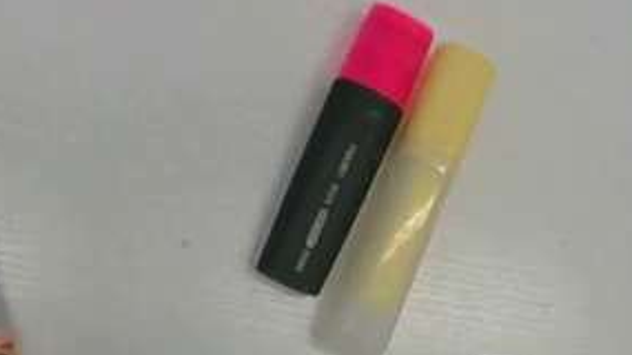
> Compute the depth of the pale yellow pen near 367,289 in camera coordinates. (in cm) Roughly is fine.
30 cm
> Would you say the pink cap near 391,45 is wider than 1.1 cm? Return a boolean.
true
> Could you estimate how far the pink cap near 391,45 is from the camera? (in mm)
302 mm
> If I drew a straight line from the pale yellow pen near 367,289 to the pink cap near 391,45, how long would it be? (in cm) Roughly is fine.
9 cm
